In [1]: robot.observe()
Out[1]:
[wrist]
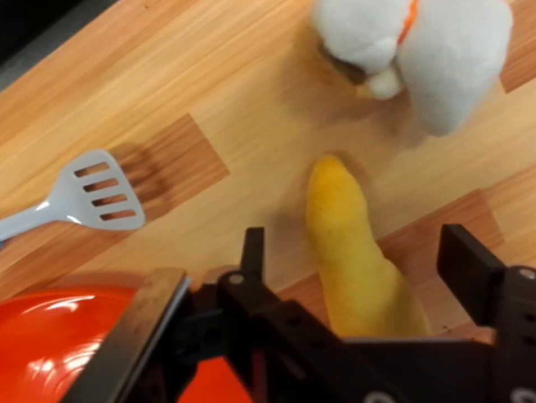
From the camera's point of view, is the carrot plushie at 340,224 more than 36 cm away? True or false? False
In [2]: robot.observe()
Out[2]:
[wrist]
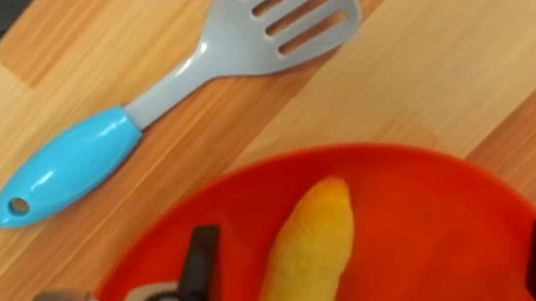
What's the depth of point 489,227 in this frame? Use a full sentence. From the lens, point 489,227 is about 20.4 cm away.
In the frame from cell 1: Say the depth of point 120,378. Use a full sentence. The depth of point 120,378 is 8.4 cm.
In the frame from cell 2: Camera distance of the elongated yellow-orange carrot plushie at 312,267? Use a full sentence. Relative to the camera, the elongated yellow-orange carrot plushie at 312,267 sits at a depth of 18.6 cm.
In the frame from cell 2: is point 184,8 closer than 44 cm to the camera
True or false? True
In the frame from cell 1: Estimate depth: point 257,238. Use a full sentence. The scene depth at point 257,238 is 15.7 cm.
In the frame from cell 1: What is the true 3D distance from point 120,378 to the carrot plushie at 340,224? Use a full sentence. distance from point 120,378 to the carrot plushie at 340,224 is roughly 10.2 cm
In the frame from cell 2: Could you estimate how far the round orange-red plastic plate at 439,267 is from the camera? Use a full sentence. In camera coordinates, the round orange-red plastic plate at 439,267 has a depth of 21.1 cm.
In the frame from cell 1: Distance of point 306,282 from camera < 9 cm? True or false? False
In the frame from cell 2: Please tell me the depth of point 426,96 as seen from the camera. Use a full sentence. Point 426,96 sits 20.1 cm from the camera.
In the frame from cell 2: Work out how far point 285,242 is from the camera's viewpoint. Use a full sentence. From where the picture was taken, point 285,242 is about 19.3 cm away.
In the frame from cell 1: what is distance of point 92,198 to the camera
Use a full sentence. Point 92,198 lies at roughly 17.6 cm from the camera.
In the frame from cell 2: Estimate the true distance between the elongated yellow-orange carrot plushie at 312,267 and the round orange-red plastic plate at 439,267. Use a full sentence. Measured in 3D, the distance from the elongated yellow-orange carrot plushie at 312,267 to the round orange-red plastic plate at 439,267 is 5.5 cm.
